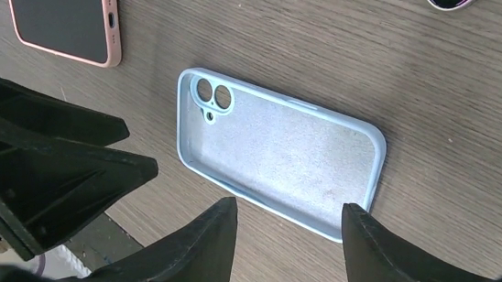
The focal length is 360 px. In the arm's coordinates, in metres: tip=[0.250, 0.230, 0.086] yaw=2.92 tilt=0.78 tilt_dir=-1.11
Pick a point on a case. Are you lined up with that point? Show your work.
Case: pixel (300, 159)
Spot straight below the gripper: (353, 168)
Error right in the picture ≈ -0.036 m
Error up in the picture ≈ -0.001 m
Picture right, in the arm's axes = (cos(yaw), sin(yaw)) = (cos(2.92), sin(2.92)) = (-0.976, 0.220)
Picture up, in the arm's axes = (-sin(yaw), cos(yaw)) = (-0.220, -0.976)
Move = error right × picture right + error up × picture up = -0.036 × (-0.976, 0.220) + (-0.001) × (-0.220, -0.976) = (0.035, -0.007) m
New position = tip + move = (0.250, 0.230) + (0.035, -0.007) = (0.285, 0.223) m
Length of the move = √(0.035² + (-0.007)²) = 0.036 m
Lined up (within 0.02 m)? 0.036 ≥ 0.02, so no
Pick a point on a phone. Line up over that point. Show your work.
Phone: pixel (64, 6)
Spot straight below the gripper: (353, 168)
Error right in the picture ≈ -0.253 m
Error up in the picture ≈ 0.099 m
Picture right, in the arm's axes = (cos(yaw), sin(yaw)) = (cos(2.92), sin(2.92)) = (-0.976, 0.220)
Picture up, in the arm's axes = (-sin(yaw), cos(yaw)) = (-0.220, -0.976)
Move = error right × picture right + error up × picture up = -0.253 × (-0.976, 0.220) + 0.099 × (-0.220, -0.976) = (0.225, -0.152) m
New position = tip + move = (0.250, 0.230) + (0.225, -0.152) = (0.475, 0.078) m
Length of the move = √(0.225² + (-0.152)²) = 0.272 m
Lined up to begin with (within 0.02 m)? 0.272 ≥ 0.02, so no
